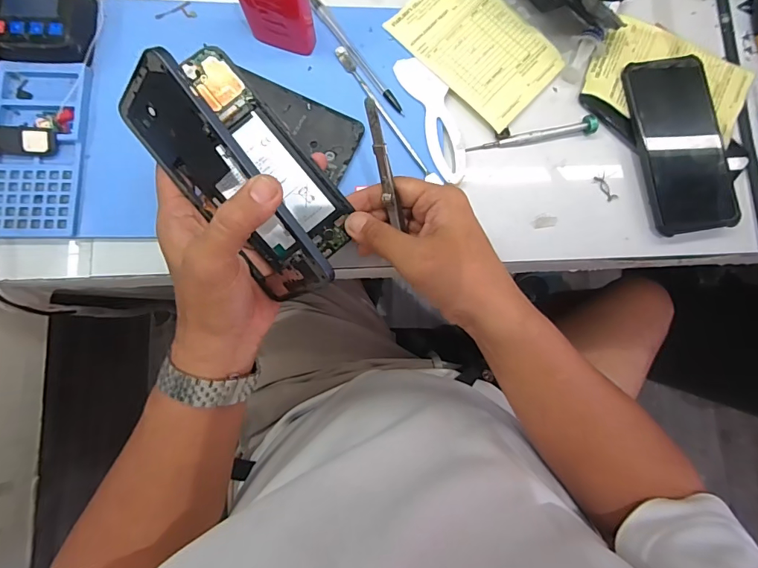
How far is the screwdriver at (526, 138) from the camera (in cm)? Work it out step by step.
Opposite edges: (469, 152), (598, 120)
Physical span parallel to the image plane ≈ 12.4 cm
Span in the image = √((598 - 469)² + (152 - 120)²) = 133 px
Focal length ≈ 430 px
Depth = focal length · physical span / span in the image = 430 · 12.4 / 133 = 40.1 cm
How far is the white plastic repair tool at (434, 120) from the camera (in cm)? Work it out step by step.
Opposite edges: (404, 58), (459, 184)
Physical span parallel to the image plane ≈ 12.6 cm
Span in the image = √((459 - 404)² + (184 - 58)²) = 137 px
Depth = focal length · physical span / span in the image = 430 · 12.6 / 137 = 39.5 cm
